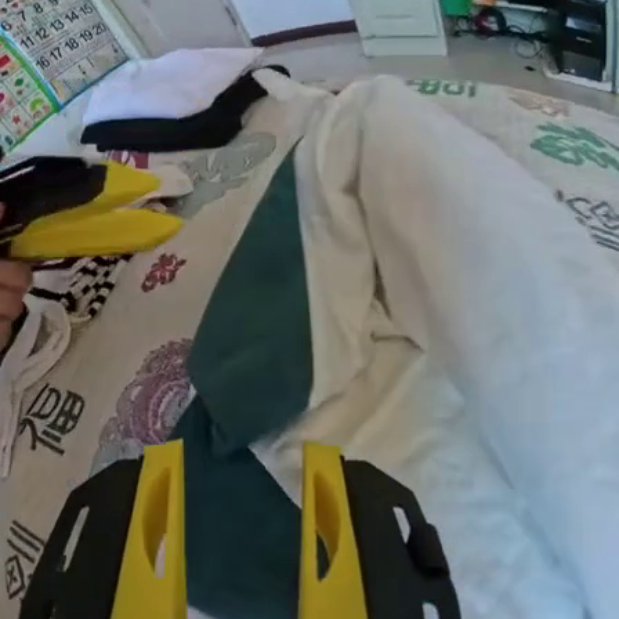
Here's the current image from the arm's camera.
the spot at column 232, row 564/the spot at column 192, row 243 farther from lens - the spot at column 192, row 243
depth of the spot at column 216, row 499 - 167 mm
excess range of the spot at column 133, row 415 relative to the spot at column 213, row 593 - 78 mm
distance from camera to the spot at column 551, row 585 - 113 mm
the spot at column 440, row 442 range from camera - 163 mm
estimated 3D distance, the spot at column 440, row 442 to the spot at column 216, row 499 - 109 mm
